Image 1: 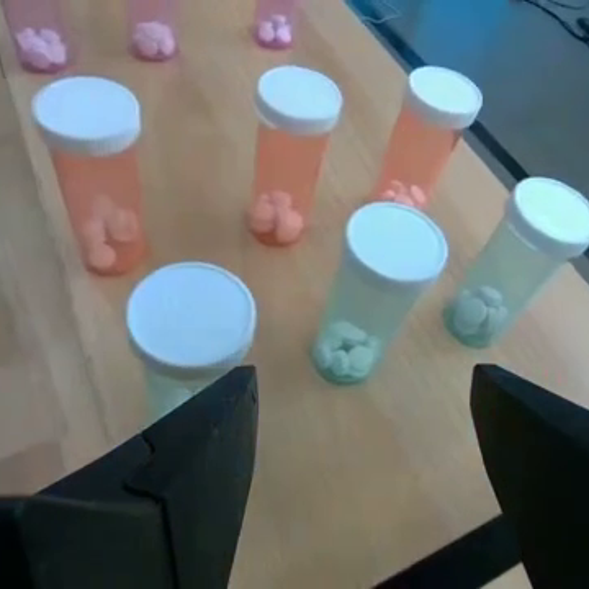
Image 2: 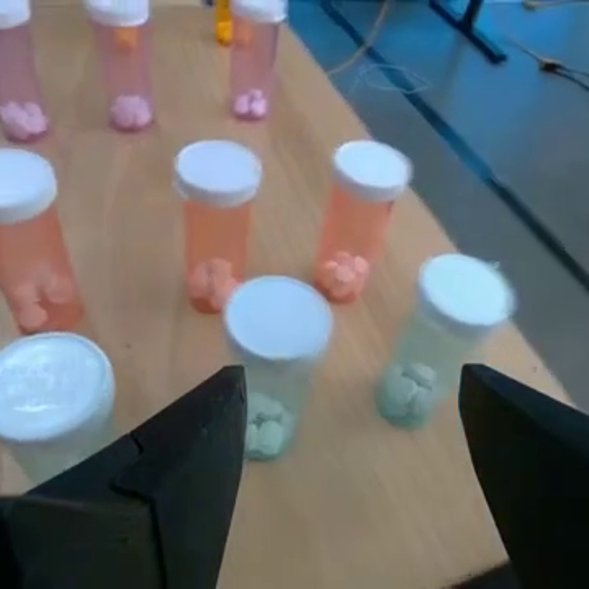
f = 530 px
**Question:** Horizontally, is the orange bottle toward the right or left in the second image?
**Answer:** left

